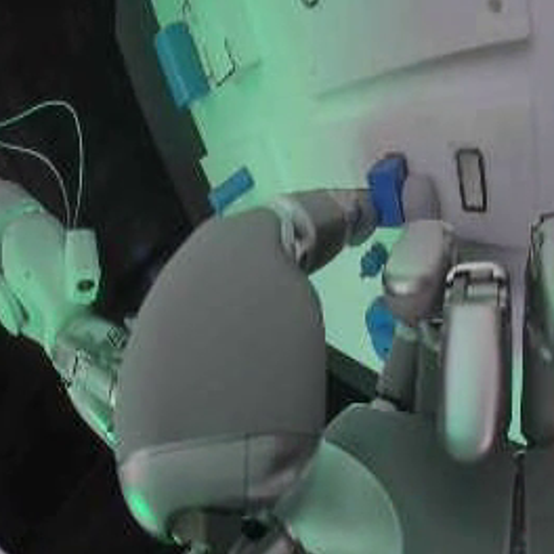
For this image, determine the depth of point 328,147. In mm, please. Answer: It's roughly 159 mm from the lens.
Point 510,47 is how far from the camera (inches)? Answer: Close to 2.3 in.
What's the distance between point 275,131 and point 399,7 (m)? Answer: Close to 0.122 m.
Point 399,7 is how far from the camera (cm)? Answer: Estimated at 7.9 cm.
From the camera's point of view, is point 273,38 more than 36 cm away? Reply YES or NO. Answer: NO
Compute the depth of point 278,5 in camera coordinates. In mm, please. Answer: Approximately 126 mm.
